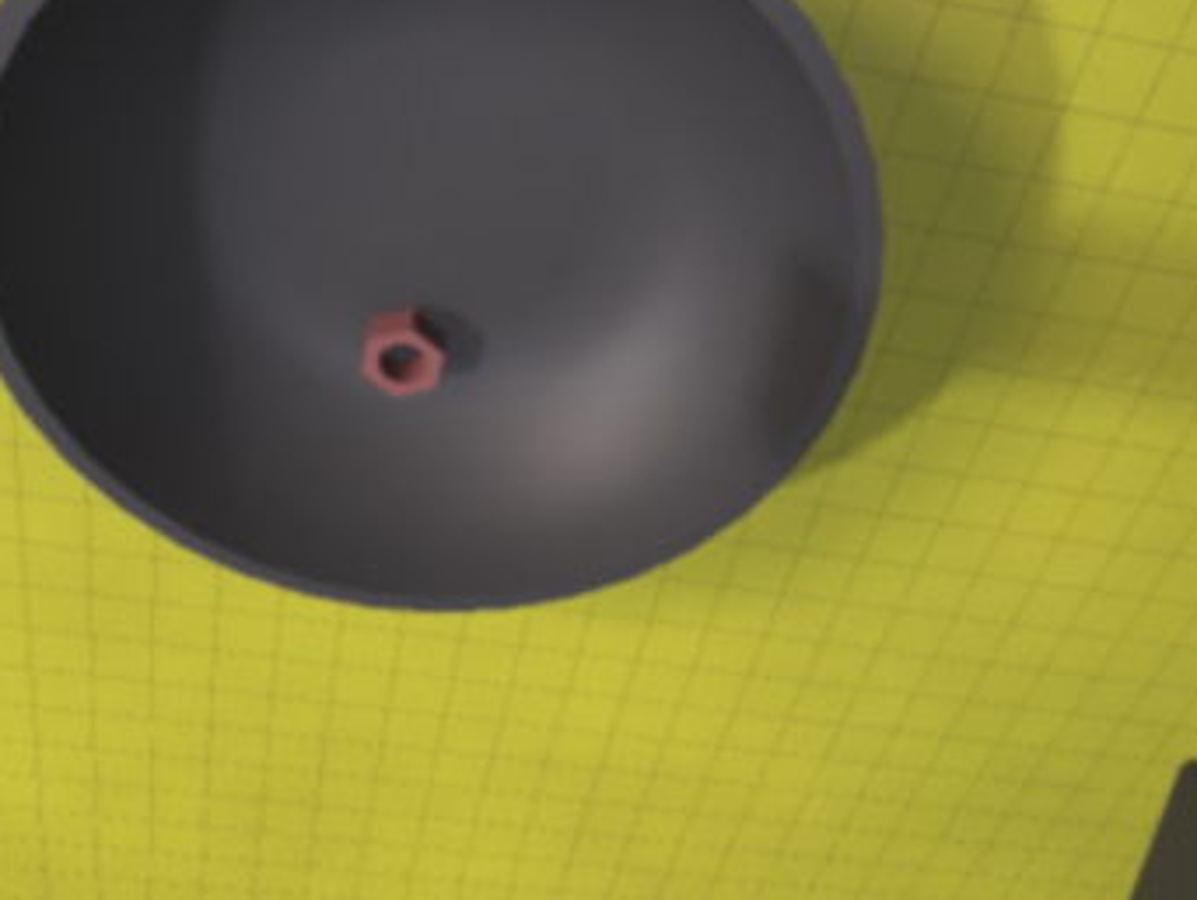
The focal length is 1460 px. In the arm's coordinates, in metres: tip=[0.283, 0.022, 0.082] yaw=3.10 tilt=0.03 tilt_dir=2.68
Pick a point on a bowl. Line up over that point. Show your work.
Bowl: pixel (432, 159)
Spot straight below the gripper: (508, 153)
Error right in the picture ≈ -0.009 m
Error up in the picture ≈ 0.000 m
Picture right, in the arm's axes = (cos(yaw), sin(yaw)) = (cos(3.10), sin(3.10)) = (-0.999, 0.042)
Picture up, in the arm's axes = (-sin(yaw), cos(yaw)) = (-0.042, -0.999)
Move = error right * picture right + error up * picture up = -0.009 * (-0.999, 0.042) + 0.000 * (-0.042, -0.999) = (0.009, 0.000) m
New position = tip + move = (0.283, 0.022) + (0.009, 0.000) = (0.292, 0.022) m
Distance to move = sqrt(0.009^2 + 0.000^2) = 0.009 m
Lined up before moving (within 0.02 m)? 0.009 < 0.02, so yes
